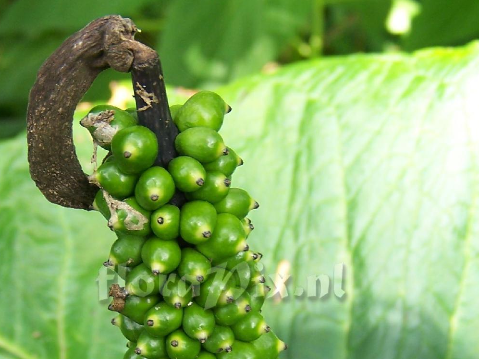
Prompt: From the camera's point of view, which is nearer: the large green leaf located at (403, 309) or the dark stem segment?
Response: the dark stem segment

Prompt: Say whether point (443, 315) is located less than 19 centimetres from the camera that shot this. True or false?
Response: false

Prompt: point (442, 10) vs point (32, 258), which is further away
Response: point (442, 10)

